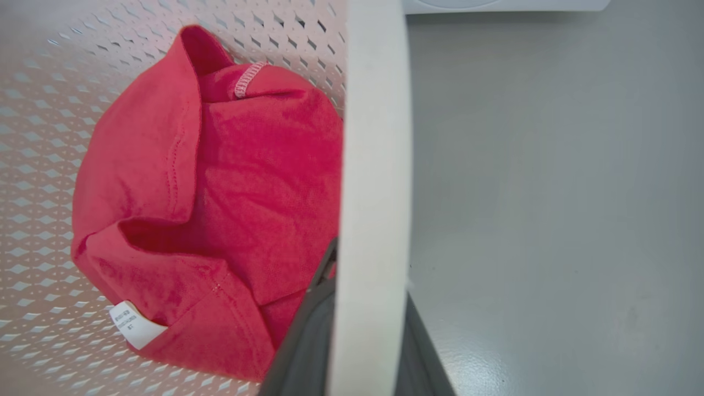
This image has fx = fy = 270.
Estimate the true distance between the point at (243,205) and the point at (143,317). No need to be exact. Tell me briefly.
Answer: I'd say 90 mm.
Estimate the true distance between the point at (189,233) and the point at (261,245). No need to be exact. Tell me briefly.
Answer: They're about 46 mm apart.
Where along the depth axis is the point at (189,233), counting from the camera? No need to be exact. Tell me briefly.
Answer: Roughly 161 mm.
